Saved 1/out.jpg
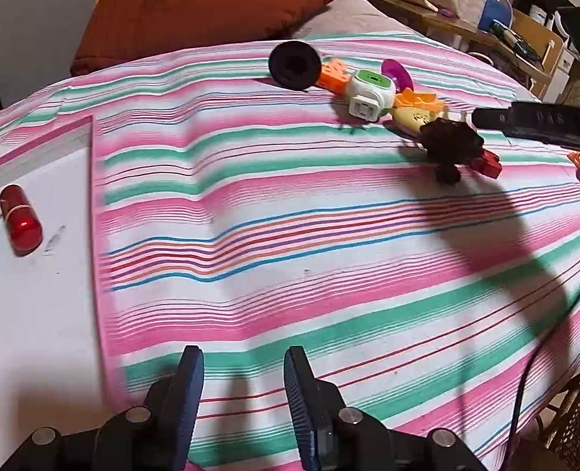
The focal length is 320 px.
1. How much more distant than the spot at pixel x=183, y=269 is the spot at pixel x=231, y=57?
Around 8.1 in
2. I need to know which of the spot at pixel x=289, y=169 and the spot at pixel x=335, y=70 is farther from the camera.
The spot at pixel x=335, y=70
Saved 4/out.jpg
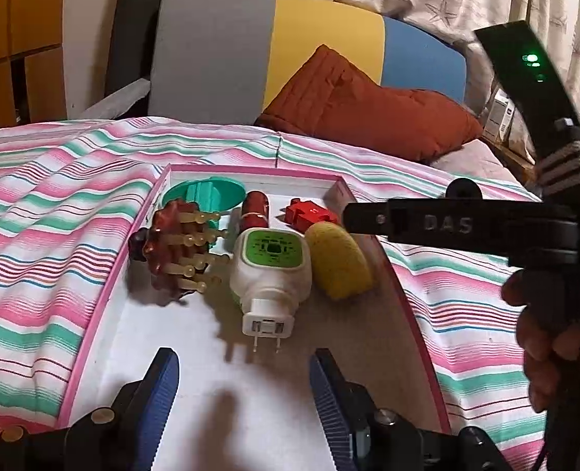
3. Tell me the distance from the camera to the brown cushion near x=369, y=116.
Around 24.2 in
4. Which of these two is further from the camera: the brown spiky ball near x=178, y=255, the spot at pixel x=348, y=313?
The spot at pixel x=348, y=313
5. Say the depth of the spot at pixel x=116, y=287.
Around 7.0 in
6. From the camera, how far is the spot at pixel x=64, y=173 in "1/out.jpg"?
Around 8.6 in
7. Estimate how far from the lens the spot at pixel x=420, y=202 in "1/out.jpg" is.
Around 9.3 in
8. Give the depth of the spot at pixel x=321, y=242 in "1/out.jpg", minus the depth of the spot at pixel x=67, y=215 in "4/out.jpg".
-2.3 in
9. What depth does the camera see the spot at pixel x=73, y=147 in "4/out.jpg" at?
Around 14.0 in
